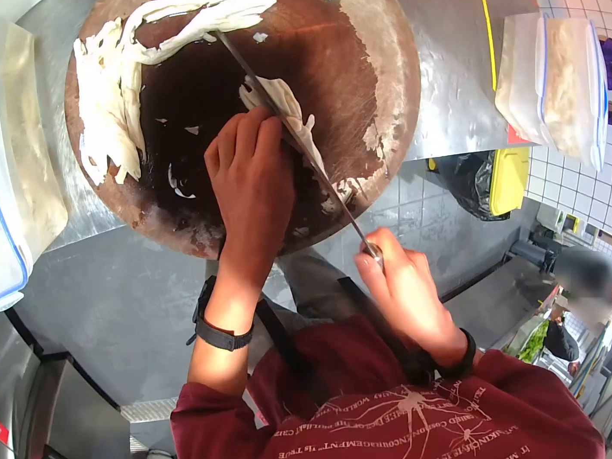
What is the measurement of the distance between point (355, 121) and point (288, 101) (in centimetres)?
9.3

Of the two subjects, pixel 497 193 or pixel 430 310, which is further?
pixel 497 193

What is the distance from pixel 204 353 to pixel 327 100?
32.6 cm

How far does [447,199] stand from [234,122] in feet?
5.57

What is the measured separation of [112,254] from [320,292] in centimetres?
114.9

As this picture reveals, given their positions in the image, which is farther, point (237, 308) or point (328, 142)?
point (328, 142)

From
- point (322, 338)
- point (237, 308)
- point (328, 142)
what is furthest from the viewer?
point (322, 338)

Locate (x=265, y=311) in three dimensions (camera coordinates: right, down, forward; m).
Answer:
(-0.082, 0.166, 0.520)

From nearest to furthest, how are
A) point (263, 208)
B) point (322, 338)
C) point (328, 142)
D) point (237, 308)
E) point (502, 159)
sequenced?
point (263, 208), point (237, 308), point (328, 142), point (322, 338), point (502, 159)

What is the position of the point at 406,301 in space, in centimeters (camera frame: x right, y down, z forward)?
(9.9, 7.1, 24.3)

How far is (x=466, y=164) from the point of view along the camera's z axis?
105.0cm

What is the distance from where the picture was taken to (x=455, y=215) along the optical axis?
1675 millimetres

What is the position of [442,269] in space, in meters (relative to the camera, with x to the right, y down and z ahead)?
(1.011, 0.298, 1.780)

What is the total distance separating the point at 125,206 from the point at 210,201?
0.10 metres

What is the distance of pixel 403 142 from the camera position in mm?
341

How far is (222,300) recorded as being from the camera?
26.6 cm

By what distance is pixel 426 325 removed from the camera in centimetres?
24.9

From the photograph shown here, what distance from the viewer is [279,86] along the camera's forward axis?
0.819 ft

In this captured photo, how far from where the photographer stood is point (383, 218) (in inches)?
57.23

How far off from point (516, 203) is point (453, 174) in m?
0.42

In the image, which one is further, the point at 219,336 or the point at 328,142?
the point at 328,142

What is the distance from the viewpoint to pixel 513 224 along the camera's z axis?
203.8 centimetres

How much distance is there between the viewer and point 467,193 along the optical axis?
108.1 cm
